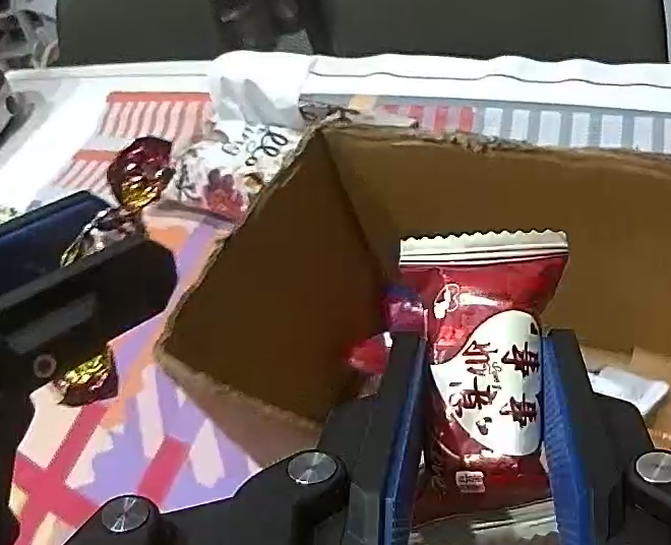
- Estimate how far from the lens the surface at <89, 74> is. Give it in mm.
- The camera is 901 mm from the surface at <89, 74>.
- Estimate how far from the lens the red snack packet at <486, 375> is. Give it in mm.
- The camera is 109 mm from the red snack packet at <486, 375>.
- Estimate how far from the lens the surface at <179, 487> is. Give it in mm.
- The camera is 378 mm from the surface at <179, 487>.
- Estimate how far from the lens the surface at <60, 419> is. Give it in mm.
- The camera is 446 mm from the surface at <60, 419>.
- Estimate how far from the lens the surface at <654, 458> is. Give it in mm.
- The camera is 76 mm from the surface at <654, 458>.
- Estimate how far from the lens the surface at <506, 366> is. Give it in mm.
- The camera is 109 mm from the surface at <506, 366>.
